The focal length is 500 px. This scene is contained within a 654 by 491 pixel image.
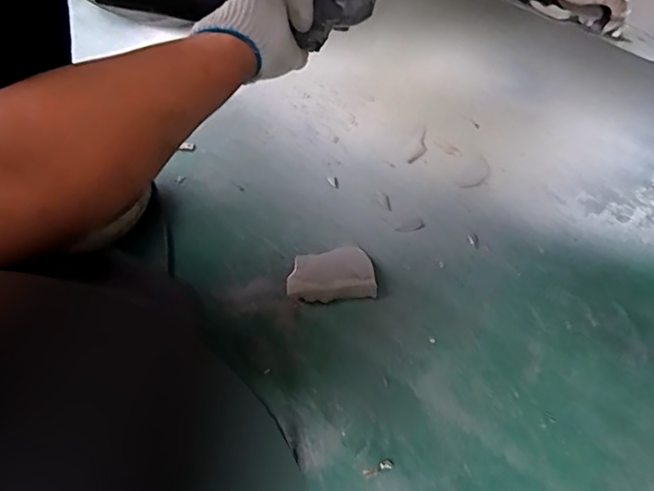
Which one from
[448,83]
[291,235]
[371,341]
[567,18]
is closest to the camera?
[567,18]

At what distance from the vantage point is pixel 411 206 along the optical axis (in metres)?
0.64

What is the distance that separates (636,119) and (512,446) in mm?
487

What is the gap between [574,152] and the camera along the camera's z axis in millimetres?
665

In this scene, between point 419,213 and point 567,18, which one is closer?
point 567,18

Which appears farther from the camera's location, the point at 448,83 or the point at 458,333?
the point at 448,83

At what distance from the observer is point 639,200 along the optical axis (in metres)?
0.63

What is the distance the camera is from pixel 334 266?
59.3 cm

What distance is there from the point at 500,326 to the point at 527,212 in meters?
0.16

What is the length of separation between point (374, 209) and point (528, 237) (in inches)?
7.49

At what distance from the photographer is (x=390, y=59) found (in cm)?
76.0

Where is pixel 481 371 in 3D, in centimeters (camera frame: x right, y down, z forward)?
(16.3, 13.4, 53.3)

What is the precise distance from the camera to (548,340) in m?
0.55

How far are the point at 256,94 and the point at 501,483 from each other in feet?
1.95

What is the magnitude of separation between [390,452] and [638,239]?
1.272ft

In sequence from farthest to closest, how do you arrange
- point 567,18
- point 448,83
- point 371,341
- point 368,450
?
1. point 448,83
2. point 371,341
3. point 368,450
4. point 567,18

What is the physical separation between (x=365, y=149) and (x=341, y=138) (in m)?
0.04

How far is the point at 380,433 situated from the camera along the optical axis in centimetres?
51.3

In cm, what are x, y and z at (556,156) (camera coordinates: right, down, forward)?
(30.3, -11.8, 66.4)

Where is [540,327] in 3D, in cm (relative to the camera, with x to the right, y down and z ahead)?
(23.5, 9.0, 55.3)

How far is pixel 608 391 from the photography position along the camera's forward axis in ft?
1.71

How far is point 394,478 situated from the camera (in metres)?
0.49
